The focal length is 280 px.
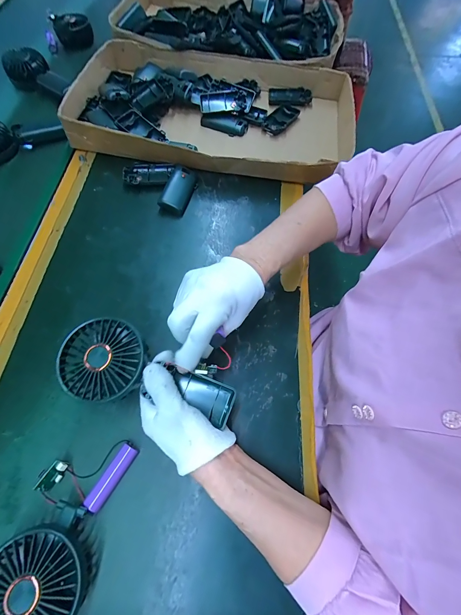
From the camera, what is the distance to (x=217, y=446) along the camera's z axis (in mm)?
262

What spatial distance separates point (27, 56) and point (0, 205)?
34.2 cm

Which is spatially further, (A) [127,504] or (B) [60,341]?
(B) [60,341]

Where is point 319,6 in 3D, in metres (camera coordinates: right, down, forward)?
(0.223, -0.753, 0.695)

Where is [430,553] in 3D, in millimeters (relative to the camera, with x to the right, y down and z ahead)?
(142, 175, 197)

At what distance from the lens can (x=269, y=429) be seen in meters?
0.335

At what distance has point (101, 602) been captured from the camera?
26.1cm

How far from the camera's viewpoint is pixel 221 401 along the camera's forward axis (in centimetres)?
29.9

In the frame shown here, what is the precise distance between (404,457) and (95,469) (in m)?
0.309

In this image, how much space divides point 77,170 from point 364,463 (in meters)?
0.608

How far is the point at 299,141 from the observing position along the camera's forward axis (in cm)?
56.3

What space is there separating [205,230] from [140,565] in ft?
1.415

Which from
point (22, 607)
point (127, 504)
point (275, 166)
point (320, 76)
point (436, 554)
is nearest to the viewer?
point (436, 554)

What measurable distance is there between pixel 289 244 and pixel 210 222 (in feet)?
0.610

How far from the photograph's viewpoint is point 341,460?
273mm

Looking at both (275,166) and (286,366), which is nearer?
(286,366)

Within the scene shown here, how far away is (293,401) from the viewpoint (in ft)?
1.147

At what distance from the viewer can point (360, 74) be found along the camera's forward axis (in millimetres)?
1054

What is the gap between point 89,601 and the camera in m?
0.259

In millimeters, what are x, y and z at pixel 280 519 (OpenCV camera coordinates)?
(44, 189, 248)

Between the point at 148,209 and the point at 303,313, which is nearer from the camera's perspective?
the point at 303,313

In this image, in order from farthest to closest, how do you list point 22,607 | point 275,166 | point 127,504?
1. point 275,166
2. point 127,504
3. point 22,607

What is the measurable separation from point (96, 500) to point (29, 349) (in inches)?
8.06
